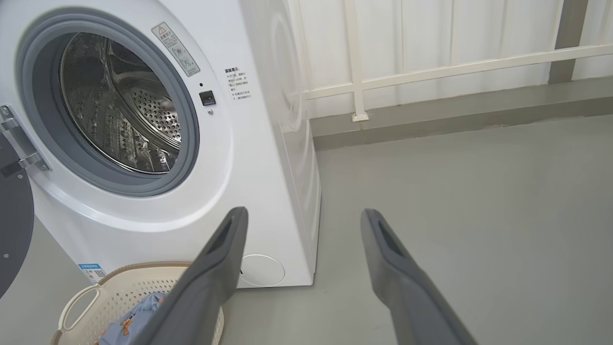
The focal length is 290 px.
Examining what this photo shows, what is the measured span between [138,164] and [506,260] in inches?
32.30

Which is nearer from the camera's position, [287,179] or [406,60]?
[287,179]

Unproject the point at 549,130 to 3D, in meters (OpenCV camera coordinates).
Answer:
(0.888, -0.153, 1.063)

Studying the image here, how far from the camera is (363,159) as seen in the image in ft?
3.776

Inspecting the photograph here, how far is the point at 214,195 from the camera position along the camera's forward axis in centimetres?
54.3

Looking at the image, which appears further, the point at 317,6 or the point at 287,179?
the point at 317,6

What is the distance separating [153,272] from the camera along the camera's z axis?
63.1cm

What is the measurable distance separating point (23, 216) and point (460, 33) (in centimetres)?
143.6

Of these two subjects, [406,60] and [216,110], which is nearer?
[216,110]

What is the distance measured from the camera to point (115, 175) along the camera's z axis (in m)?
0.575

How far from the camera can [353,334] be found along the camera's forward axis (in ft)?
1.801

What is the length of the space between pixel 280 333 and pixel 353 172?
634 millimetres

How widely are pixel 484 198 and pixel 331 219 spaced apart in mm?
431

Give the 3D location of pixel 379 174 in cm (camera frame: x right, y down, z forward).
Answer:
(25.4, 0.8, 102.9)

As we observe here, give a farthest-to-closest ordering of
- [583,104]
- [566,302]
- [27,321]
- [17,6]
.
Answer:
[583,104]
[27,321]
[566,302]
[17,6]

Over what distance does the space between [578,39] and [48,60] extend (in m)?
1.653

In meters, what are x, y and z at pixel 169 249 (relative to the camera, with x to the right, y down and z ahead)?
(-0.297, 0.168, 0.613)

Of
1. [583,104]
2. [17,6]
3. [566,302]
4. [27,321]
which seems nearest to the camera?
[17,6]

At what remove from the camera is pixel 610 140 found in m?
0.928

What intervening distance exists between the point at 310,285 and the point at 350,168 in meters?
0.542

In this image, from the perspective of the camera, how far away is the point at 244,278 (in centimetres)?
63.9

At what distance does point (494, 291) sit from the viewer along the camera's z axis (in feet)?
1.877

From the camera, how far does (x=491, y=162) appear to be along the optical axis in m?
0.965
